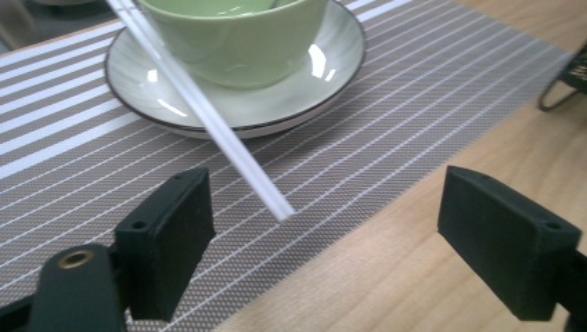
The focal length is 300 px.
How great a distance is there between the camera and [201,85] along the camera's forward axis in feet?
0.727

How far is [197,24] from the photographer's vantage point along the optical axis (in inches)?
5.87

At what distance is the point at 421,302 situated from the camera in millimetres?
137

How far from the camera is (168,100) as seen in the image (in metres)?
0.211

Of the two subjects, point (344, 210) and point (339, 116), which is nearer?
point (344, 210)

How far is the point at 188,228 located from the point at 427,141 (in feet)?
0.535

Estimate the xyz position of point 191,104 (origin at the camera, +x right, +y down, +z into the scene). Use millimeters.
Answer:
(-56, -34, 165)

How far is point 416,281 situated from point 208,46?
16.1 cm

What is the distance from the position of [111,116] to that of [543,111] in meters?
0.304

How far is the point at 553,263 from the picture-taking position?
0.202 feet

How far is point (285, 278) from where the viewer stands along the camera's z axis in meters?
0.145

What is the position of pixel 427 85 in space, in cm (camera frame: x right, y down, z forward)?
(10.1, -6.0, 22.4)

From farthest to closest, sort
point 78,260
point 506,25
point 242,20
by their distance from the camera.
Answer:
point 506,25, point 242,20, point 78,260

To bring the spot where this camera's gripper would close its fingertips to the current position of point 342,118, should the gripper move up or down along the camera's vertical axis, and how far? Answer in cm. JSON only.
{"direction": "up", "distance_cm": 3.9}

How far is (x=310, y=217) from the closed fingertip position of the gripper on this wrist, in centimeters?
5.6

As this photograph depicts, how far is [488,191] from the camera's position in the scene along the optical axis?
7.6cm

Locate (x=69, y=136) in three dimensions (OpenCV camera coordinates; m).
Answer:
(-0.154, -0.020, 0.205)

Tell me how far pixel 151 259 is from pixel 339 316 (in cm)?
9.9

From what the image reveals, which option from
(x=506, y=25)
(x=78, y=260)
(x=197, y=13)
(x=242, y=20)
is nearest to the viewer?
(x=78, y=260)

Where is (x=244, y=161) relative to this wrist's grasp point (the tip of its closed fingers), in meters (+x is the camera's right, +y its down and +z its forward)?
(-0.033, -0.009, 0.028)

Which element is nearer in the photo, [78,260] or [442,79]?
[78,260]

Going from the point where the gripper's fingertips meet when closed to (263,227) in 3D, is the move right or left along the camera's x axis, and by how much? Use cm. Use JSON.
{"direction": "left", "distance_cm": 2.6}

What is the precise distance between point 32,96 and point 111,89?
106 millimetres

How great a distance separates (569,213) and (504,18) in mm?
205

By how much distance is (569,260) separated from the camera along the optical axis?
0.061m

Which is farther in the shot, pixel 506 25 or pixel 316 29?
pixel 506 25

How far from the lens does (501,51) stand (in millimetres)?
246
